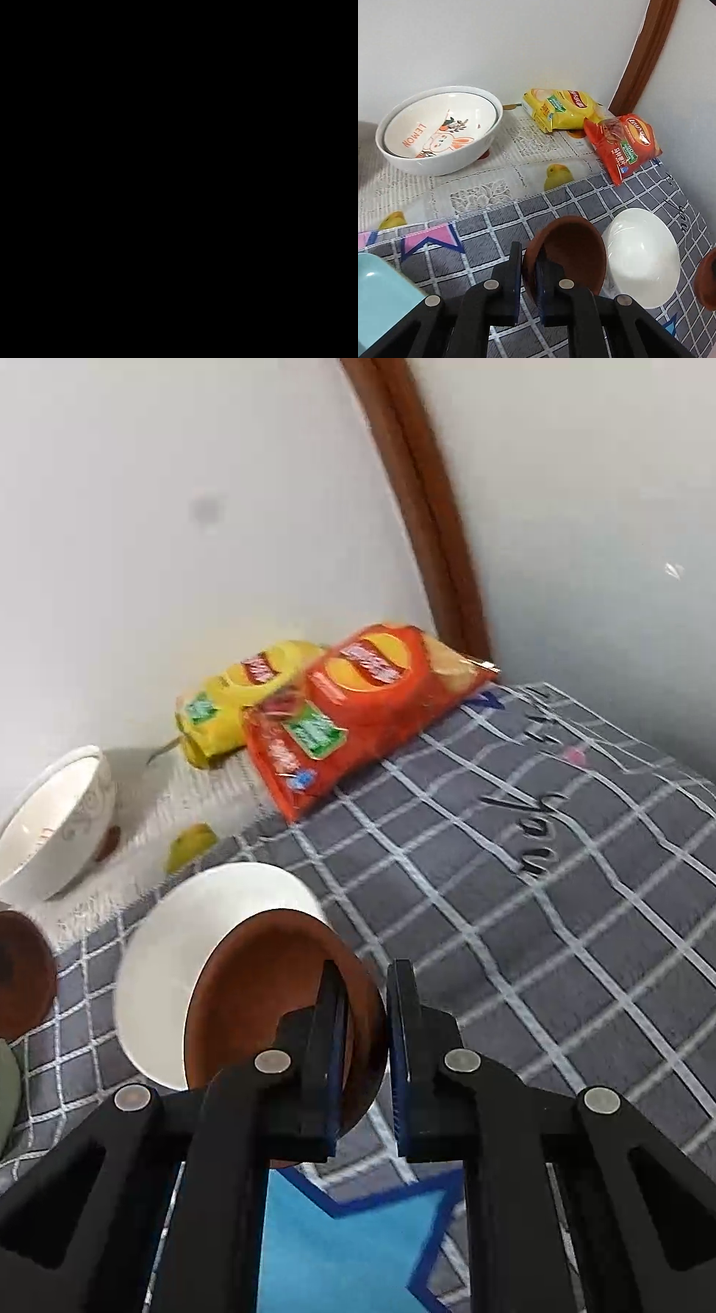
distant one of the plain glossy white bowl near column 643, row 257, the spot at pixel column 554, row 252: The plain glossy white bowl near column 643, row 257
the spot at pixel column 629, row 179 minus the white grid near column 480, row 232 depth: 12.3 cm
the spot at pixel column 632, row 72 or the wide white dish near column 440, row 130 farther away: The spot at pixel column 632, row 72
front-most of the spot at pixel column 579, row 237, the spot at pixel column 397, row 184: The spot at pixel column 579, row 237
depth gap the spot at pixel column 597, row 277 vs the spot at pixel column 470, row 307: 6.9 cm
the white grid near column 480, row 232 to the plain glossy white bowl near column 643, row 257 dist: 21.7 cm
